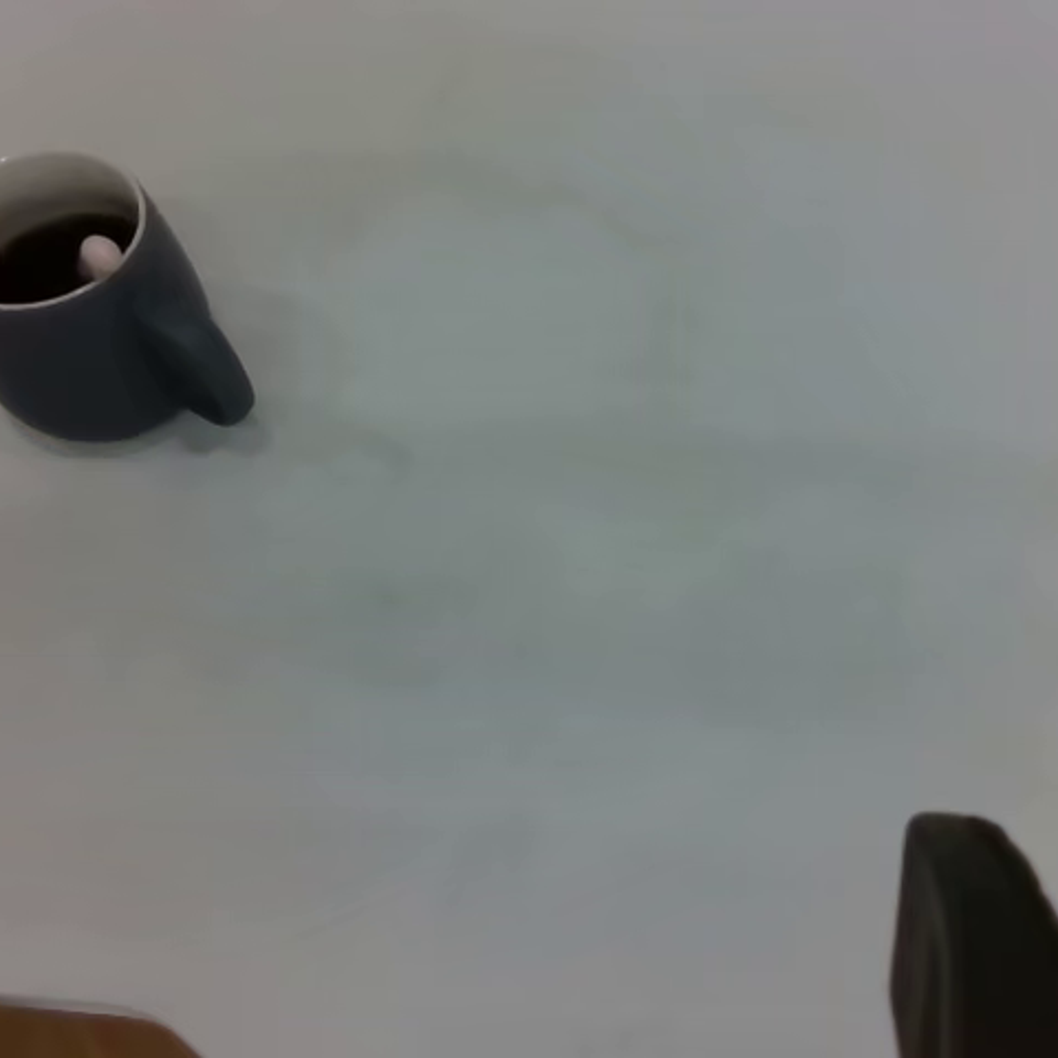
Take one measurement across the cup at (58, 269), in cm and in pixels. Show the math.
True size: about 11.7 cm
Edge pixels: (4, 160), (140, 432)
Apparent size = sqrt((140 - 4)^2 + (432 - 160)^2) = 304 px
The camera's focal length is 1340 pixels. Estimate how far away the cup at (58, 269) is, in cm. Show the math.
Depth = focal length * true size / apparent size = 1340 * 11.7 / 304 = 51.6 cm
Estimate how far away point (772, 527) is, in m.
0.547
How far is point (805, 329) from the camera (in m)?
0.599
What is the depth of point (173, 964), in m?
0.458
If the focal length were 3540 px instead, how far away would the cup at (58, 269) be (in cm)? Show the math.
Depth = focal length * true size / apparent size = 3540 * 11.7 / 304 = 136.2 cm
